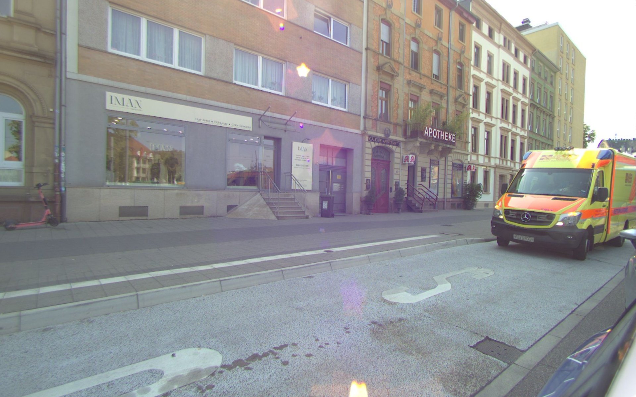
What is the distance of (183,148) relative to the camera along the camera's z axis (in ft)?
42.3

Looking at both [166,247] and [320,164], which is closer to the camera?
[166,247]

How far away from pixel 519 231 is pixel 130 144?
16787 millimetres

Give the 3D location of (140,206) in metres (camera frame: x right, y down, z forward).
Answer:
(-6.10, 0.40, 11.56)

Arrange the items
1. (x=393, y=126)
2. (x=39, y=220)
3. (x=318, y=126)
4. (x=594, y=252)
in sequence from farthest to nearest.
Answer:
(x=393, y=126) → (x=318, y=126) → (x=39, y=220) → (x=594, y=252)

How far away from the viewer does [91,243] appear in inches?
279

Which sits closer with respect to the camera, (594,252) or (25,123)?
(594,252)

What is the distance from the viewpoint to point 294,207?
1423 cm

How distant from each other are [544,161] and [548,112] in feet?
128

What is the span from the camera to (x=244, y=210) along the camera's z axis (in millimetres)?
13467

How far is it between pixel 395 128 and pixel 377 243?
14.4m

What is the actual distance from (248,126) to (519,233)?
1065 cm

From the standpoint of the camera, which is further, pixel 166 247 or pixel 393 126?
pixel 393 126

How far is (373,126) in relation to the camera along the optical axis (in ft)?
62.8

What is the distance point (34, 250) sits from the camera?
6.27m

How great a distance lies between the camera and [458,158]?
84.9 feet

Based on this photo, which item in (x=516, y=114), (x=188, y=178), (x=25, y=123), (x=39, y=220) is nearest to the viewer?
(x=39, y=220)

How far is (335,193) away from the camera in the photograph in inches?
723

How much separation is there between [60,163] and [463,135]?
84.6ft

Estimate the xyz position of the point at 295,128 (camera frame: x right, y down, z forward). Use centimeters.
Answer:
(-88, -307, 1578)

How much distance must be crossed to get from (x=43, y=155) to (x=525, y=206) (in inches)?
527

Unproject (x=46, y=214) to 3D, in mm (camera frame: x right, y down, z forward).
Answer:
(-7474, 545, 9182)

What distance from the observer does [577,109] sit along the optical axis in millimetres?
47898
